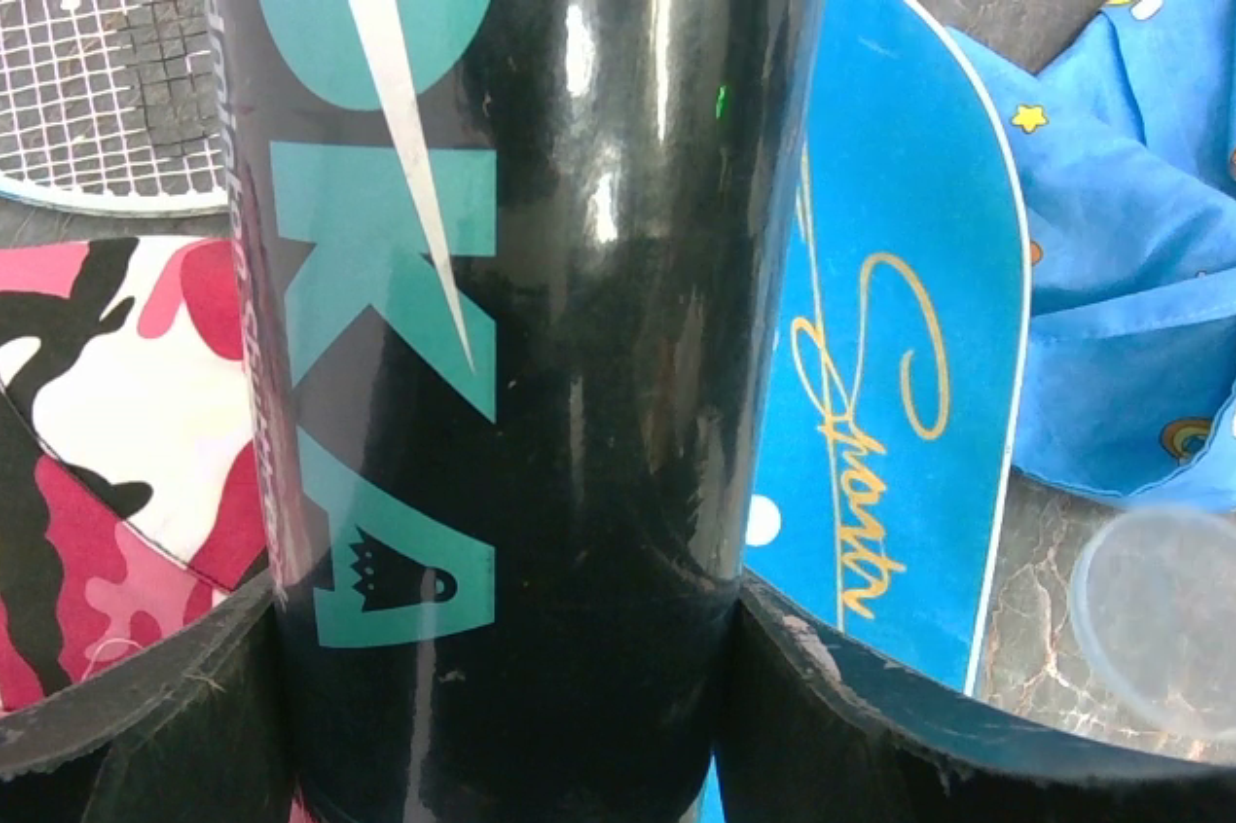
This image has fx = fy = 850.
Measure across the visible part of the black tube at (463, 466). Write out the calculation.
Actual size ≈ 5.7 cm
Edge pixels: (261, 466), (752, 466)
Size in the image = 752 - 261 = 491 px
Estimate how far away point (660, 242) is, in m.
0.077
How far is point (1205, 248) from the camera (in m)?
0.299
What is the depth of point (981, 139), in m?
0.313
